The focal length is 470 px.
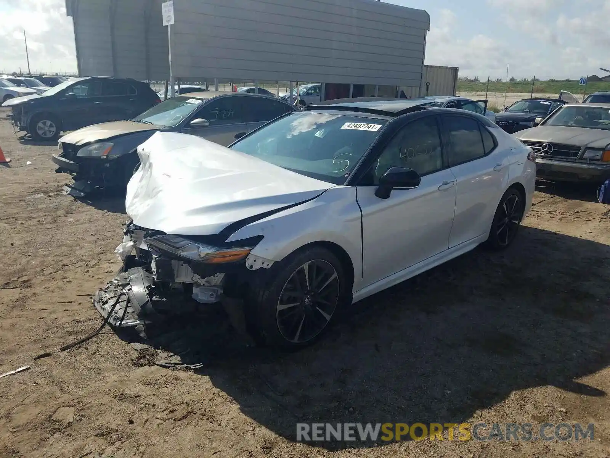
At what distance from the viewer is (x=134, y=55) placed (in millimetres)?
17359

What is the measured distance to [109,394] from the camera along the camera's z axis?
112 inches

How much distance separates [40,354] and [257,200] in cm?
185

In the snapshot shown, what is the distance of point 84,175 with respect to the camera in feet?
23.6

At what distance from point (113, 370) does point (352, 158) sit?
2.29 m

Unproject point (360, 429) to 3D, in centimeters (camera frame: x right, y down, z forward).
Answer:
(31, 113, 262)

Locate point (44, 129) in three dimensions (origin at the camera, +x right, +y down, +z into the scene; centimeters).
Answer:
(-744, -285, 1329)

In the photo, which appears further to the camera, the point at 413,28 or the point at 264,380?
the point at 413,28

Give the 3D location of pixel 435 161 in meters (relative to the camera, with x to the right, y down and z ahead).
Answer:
(1.19, -0.61, 4.21)

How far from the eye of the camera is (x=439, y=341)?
356 cm

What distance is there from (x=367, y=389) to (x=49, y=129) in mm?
13527

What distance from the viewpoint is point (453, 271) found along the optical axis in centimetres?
487

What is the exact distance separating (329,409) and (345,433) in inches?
8.0

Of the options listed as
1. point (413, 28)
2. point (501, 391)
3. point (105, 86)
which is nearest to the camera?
point (501, 391)

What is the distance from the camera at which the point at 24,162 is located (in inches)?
410

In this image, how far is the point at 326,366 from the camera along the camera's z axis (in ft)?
10.4

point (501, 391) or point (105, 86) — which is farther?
point (105, 86)

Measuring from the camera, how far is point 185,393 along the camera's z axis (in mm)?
2859

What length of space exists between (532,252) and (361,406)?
362cm

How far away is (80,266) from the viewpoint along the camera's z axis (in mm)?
4758

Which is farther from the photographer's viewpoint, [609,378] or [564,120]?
[564,120]

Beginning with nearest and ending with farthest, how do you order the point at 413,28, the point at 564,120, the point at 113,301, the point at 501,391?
the point at 501,391 < the point at 113,301 < the point at 564,120 < the point at 413,28

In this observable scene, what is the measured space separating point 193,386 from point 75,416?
0.67 metres
